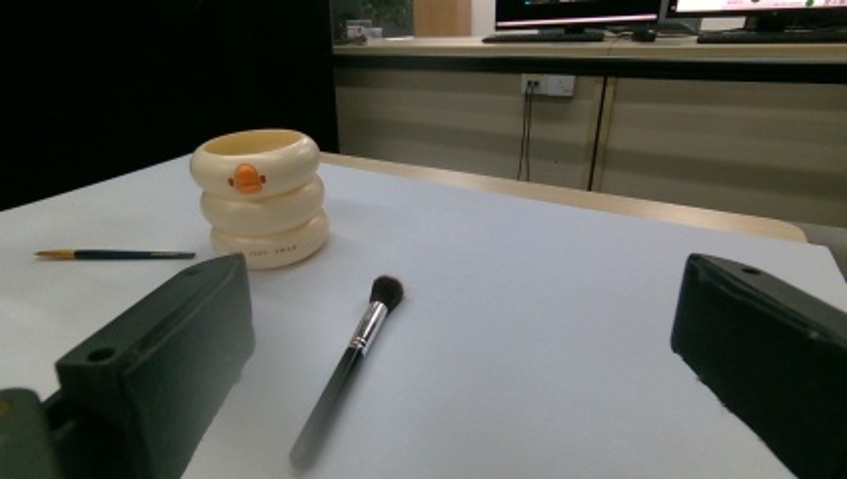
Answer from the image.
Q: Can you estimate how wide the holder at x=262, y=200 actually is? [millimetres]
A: 98mm
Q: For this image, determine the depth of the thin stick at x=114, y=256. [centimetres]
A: 39.1cm
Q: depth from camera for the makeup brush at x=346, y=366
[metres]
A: 0.251m
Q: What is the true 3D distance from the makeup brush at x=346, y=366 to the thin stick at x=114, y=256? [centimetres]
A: 27.9cm
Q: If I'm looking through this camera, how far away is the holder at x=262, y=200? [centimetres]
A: 33.4cm
